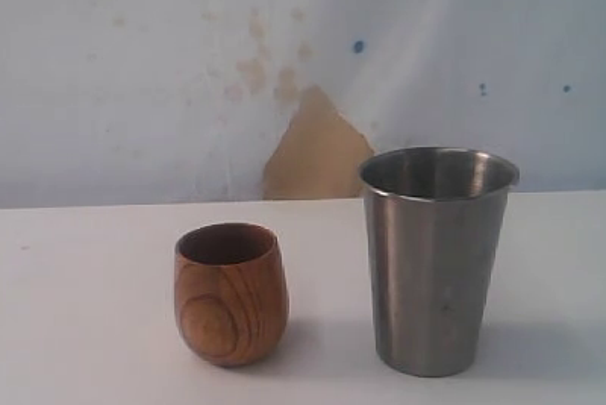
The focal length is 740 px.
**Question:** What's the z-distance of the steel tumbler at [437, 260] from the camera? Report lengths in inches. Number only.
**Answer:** 16.1

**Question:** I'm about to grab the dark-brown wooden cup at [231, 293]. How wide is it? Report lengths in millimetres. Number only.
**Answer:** 70

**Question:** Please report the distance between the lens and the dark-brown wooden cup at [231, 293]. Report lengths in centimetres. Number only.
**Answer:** 44.3

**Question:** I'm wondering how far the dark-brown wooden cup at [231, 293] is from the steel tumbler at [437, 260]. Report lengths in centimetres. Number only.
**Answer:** 11.8

